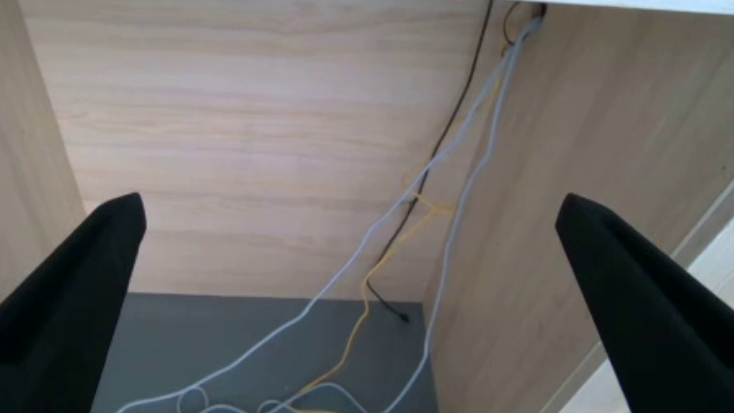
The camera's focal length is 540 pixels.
Prompt: For this image, determine the depth of the spot at (186, 386). In inches, please.
Response: about 40.8 in

Prompt: The spot at (671, 335) and the spot at (320, 386): how much farther off is the second one in inches?
Response: about 38.4 in

Prompt: Farther one, the spot at (385, 115) or the spot at (271, 270)?
Response: the spot at (271, 270)

Prompt: Quick one: depth of the spot at (393, 253) in inches?
Response: about 44.1 in

Prompt: How far away does the spot at (101, 15) sit from the point where this was shot in inches?
Response: about 29.4 in

Prompt: Length of the straight line joining the spot at (393, 253) and the spot at (271, 270) in inches?
Response: about 10.1 in

Prompt: how far away is the spot at (671, 335) from the spot at (320, 386)
In inches, please.
Response: about 41.0 in

